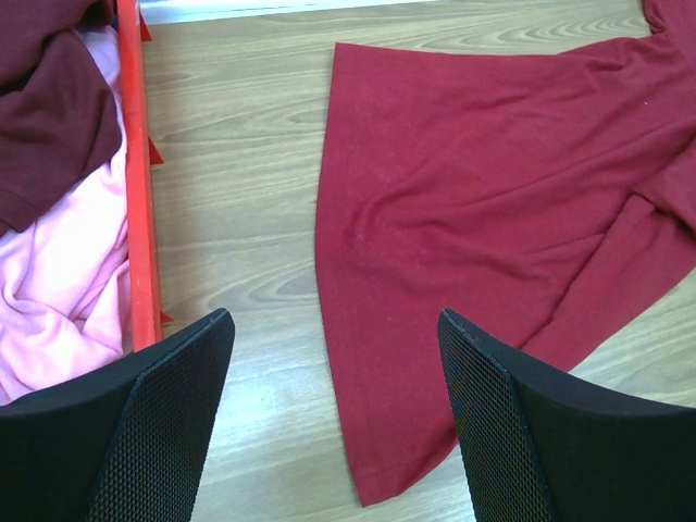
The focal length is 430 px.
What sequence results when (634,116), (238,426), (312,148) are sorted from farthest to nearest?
(634,116) > (312,148) > (238,426)

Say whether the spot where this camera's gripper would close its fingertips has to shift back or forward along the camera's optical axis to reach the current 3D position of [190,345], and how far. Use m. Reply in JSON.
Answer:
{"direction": "back", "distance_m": 0.036}

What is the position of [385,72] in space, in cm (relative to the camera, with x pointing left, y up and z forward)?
(-3.6, 20.1, 44.0)

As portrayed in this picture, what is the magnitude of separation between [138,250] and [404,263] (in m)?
0.21

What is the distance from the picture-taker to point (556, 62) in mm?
461

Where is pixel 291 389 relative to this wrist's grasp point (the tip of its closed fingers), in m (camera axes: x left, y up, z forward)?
(0.039, -0.077, 0.181)

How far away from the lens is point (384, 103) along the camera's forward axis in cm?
42.7

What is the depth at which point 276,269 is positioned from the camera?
0.36 metres

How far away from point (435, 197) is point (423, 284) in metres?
0.09

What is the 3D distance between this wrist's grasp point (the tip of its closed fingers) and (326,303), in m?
0.20

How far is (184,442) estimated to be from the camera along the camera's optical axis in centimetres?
10.9

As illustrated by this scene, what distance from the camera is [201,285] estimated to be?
0.35 m

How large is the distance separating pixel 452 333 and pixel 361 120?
0.33 meters

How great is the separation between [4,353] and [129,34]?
0.844 ft

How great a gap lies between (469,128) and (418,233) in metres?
0.13

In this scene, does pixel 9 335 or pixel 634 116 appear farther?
pixel 634 116

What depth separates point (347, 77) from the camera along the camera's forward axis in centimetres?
43.3

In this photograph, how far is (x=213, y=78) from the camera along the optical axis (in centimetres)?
42.3

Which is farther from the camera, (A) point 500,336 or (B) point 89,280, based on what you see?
(A) point 500,336

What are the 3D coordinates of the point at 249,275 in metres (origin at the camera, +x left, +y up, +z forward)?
(0.085, -0.008, 0.358)

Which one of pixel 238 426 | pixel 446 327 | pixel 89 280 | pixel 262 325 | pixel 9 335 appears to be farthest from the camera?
pixel 262 325

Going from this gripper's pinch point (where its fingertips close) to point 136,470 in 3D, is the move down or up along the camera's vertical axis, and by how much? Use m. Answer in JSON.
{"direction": "down", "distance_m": 0.023}

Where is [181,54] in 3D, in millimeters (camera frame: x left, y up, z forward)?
(173, 215, 430)

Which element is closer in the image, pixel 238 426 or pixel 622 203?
pixel 238 426

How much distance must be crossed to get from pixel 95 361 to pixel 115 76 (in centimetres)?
21.7

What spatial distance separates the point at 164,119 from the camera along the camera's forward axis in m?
0.40

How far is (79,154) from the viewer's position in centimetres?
28.3
